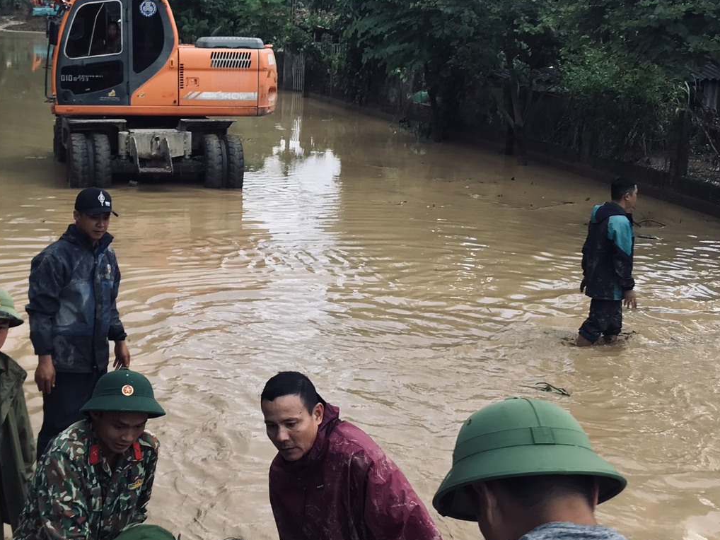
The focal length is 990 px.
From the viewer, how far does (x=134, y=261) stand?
10.4m

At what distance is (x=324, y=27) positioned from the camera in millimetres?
36182

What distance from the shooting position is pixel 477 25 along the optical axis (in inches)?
794

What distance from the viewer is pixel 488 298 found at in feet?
32.7

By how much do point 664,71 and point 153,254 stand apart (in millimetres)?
7806

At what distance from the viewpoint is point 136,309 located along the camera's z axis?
8.71m

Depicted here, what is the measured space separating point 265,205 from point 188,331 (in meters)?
6.31

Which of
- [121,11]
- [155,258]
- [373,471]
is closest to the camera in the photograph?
[373,471]

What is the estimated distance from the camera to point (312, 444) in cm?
299

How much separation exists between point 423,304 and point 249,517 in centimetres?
471

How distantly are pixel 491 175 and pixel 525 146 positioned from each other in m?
2.71

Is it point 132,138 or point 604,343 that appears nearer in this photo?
point 604,343

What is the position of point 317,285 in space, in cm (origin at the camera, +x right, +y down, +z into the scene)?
(-44, 15, 1010)

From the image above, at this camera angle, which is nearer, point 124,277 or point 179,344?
point 179,344

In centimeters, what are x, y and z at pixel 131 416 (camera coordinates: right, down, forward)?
(-74, 48, 317)

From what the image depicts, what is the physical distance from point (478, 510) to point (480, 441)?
15 centimetres

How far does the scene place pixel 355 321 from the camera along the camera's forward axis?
8929 millimetres

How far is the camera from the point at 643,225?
14.4 m

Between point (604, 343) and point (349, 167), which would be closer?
point (604, 343)

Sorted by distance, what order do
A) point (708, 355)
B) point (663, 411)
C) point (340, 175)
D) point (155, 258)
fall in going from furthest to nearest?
point (340, 175), point (155, 258), point (708, 355), point (663, 411)

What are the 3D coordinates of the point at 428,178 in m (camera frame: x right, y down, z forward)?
(1.19, -1.63, 17.82)

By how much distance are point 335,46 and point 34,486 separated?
106 ft

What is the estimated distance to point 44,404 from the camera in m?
4.93
